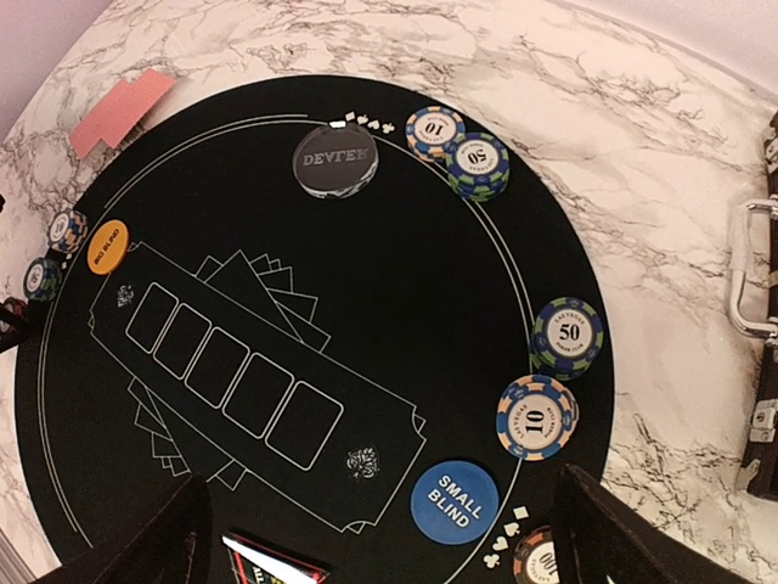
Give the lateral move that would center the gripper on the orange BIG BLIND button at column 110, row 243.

Should be 225 mm to the left.

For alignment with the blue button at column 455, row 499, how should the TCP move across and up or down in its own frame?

Aligning the claw with the blue button at column 455, row 499 in the gripper's frame takes 41 mm to the right and 107 mm down.

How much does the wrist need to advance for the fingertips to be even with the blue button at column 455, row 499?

75 mm forward.

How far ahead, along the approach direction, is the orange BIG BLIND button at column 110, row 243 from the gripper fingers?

The orange BIG BLIND button at column 110, row 243 is 227 mm ahead.

